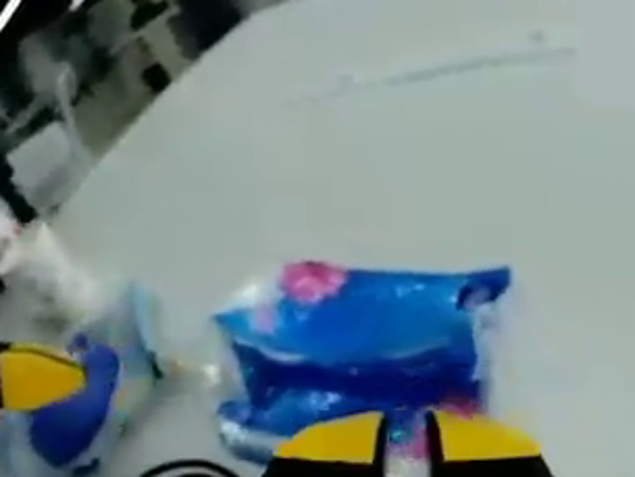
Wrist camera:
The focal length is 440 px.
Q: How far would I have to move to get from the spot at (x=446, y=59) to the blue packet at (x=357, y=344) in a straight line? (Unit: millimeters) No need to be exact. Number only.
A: 303
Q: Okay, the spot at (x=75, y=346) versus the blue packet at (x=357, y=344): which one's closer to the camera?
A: blue packet at (x=357, y=344)
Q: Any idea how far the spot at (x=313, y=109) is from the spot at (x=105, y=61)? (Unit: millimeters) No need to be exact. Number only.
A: 4579
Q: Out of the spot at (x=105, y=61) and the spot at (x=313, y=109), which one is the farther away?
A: spot at (x=105, y=61)
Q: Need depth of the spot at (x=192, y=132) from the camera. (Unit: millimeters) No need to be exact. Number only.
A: 554
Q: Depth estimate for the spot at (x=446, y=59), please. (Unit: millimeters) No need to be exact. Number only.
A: 372
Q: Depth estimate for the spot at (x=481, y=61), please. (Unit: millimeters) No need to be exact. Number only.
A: 342
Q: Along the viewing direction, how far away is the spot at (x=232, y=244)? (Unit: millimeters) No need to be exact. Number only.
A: 320
